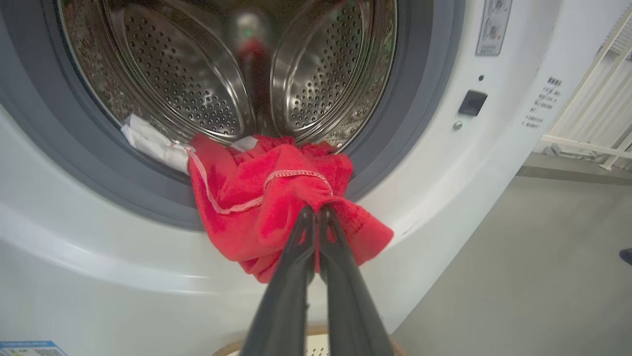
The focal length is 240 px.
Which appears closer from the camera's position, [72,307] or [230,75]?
[72,307]

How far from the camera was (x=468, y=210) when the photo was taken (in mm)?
283

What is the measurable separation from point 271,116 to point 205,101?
13.8cm

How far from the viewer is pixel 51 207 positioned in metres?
0.20

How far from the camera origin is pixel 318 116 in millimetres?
562

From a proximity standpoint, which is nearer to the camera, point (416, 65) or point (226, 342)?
point (416, 65)

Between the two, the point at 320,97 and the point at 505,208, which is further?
the point at 505,208

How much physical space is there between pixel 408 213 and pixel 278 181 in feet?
0.61

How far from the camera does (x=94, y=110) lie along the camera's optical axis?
22.0 cm

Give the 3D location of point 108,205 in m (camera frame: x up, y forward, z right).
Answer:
(-0.029, 0.212, -0.186)

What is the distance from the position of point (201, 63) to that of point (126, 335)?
1.492ft

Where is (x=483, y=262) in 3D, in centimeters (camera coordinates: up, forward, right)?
(-26.7, 70.8, 50.4)

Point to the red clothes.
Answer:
[266, 207]

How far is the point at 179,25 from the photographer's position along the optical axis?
0.42 metres

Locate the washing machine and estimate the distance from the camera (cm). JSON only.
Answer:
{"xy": [444, 188], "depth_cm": 26.5}

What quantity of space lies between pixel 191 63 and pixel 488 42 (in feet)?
1.55

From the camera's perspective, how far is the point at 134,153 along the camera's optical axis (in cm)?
24.5

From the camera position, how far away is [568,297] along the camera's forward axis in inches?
25.15

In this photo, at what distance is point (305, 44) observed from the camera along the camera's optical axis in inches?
18.08
